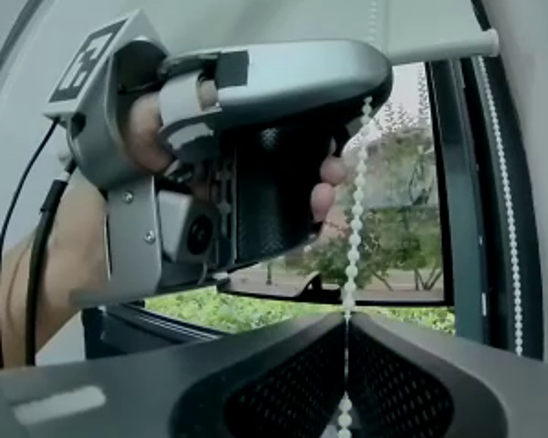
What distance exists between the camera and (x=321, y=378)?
0.304 ft

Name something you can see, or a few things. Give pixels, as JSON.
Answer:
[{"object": "chain", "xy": [356, 217]}]

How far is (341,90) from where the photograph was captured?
10.8cm

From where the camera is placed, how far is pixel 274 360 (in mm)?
76

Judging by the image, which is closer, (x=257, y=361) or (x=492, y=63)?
(x=257, y=361)

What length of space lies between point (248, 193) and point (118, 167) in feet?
0.222

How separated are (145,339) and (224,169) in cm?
47.5

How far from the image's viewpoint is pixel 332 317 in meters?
0.103

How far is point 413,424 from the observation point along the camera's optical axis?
65 millimetres

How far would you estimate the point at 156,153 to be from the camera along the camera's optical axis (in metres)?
0.141

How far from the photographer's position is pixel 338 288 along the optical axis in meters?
0.678

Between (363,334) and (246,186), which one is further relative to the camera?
(246,186)

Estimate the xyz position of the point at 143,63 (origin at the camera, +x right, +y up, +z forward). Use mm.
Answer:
(-67, 73, 124)

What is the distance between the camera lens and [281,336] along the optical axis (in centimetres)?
8.9

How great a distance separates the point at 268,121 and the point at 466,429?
5.08 inches

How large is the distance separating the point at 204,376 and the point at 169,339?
466mm

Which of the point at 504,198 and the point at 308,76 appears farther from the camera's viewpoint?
the point at 504,198

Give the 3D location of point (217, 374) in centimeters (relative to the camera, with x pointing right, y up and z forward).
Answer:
(-1.5, -3.8, 6.7)
